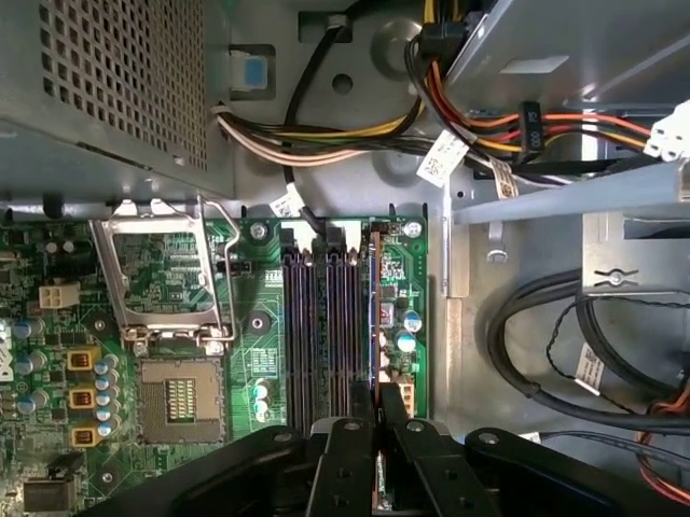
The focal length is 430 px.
Q1. i need the depth for the light slot latches seen at 346,228
a: 18 cm
b: 10 cm
c: 6 cm
d: 31 cm
A1. a: 18 cm

Q2. i need the depth for the ram seen at 376,312
a: 12 cm
b: 20 cm
A2. b: 20 cm

Q3. i need the depth for the processor socket seen at 178,399
a: 20 cm
b: 33 cm
A3. a: 20 cm

Q4. i need the depth for the point at 119,372
a: 20 cm
b: 11 cm
A4. a: 20 cm

Q5. i need the depth for the point at 215,173
a: 31 cm
b: 56 cm
c: 18 cm
A5. c: 18 cm

Q6. i need the depth for the point at 83,331
a: 37 cm
b: 11 cm
c: 20 cm
d: 69 cm
A6. c: 20 cm

Q7. So how far away from us is the point at 635,327 in this picture?
a: 14 cm
b: 53 cm
c: 21 cm
d: 34 cm
A7. c: 21 cm

Q8. Which sits further from the lens, the point at 312,229 or the point at 41,65?
a: the point at 312,229
b: the point at 41,65
A8. a: the point at 312,229

